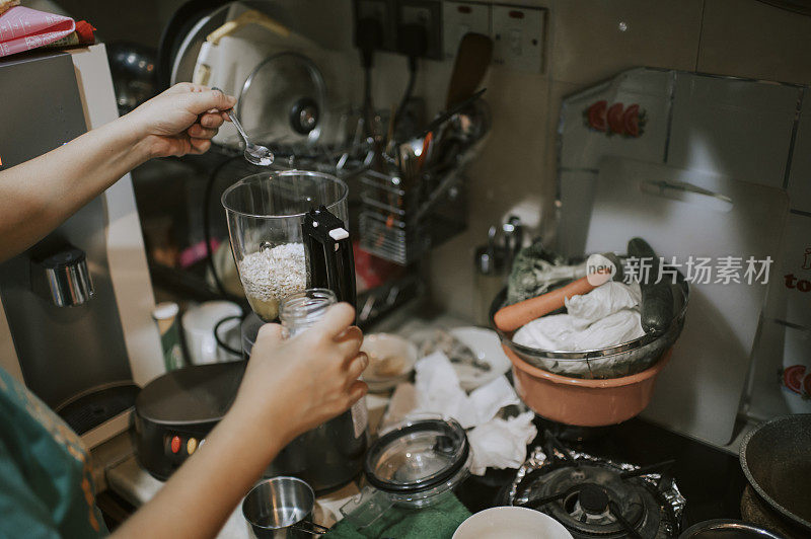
Estimate the camera's range to the carrot. I need it in feet. Answer in a sentence.
The carrot lies at roughly 4.5 feet from the camera.

how far between the carrot at column 538, row 305 and pixel column 35, row 40
I need it in feet. Answer in a sentence.
The distance from the carrot at column 538, row 305 to pixel column 35, row 40 is 2.4 feet.

Which is closer to where the photo was taken from, pixel column 311, row 42 or pixel column 770, row 39? Answer in a sentence.
Of pixel column 311, row 42 and pixel column 770, row 39, the one in front from the camera's view is pixel column 770, row 39.

What's the z-distance of pixel column 223, row 374 from the camera? I need it in feet. Answer in a sentence.
The distance from the camera to pixel column 223, row 374 comes out to 4.7 feet.

